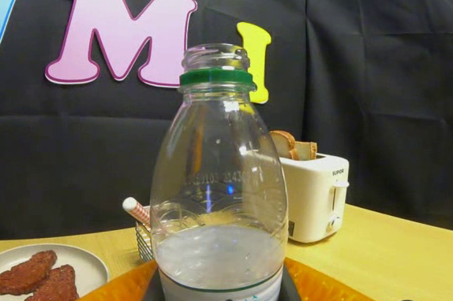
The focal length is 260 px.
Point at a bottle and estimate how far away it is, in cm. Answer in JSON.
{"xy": [219, 232], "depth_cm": 9.1}
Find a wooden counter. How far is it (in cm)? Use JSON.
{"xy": [424, 256], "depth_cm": 32.8}
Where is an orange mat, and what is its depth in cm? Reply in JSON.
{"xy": [338, 295], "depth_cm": 8.9}
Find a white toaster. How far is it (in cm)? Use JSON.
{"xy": [316, 197], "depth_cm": 40.0}
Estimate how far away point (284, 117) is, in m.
0.88
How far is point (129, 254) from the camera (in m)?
0.37
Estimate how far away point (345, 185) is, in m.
0.41
